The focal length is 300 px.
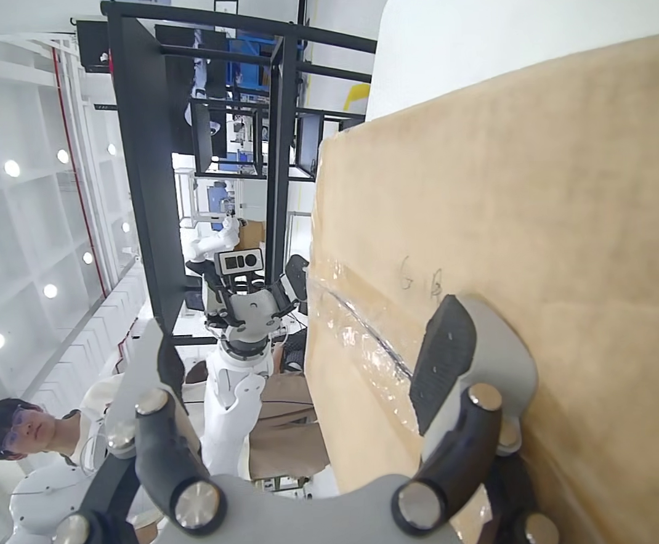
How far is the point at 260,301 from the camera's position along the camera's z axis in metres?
0.368

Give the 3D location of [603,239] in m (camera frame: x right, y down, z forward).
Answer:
(0.065, -0.008, 0.069)

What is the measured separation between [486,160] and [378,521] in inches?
4.27

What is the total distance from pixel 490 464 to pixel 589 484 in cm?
3.3

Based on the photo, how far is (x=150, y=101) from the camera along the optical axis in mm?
687

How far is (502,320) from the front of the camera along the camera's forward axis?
0.286 feet

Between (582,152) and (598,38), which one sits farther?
(598,38)

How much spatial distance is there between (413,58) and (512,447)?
19.69 inches

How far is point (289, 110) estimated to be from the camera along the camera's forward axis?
0.644 metres

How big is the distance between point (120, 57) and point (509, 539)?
80.2cm

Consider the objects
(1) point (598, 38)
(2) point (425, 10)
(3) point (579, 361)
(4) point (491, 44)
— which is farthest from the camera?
(2) point (425, 10)

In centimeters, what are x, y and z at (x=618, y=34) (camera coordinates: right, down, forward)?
(18.0, -14.9, 16.9)

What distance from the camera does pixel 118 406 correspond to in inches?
3.07

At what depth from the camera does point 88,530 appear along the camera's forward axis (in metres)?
0.054

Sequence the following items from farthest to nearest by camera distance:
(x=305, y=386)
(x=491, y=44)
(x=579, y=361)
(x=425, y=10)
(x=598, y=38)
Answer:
(x=305, y=386) → (x=425, y=10) → (x=491, y=44) → (x=598, y=38) → (x=579, y=361)

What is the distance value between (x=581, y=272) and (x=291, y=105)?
2.244 ft

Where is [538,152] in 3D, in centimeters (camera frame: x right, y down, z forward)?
(6.0, -3.4, 8.5)

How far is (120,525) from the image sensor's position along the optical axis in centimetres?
6.1

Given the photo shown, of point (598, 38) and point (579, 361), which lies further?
point (598, 38)

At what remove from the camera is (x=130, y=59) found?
57.4cm

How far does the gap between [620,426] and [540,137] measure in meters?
0.077

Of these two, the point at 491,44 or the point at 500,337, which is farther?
the point at 491,44

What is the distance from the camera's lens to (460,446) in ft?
0.207
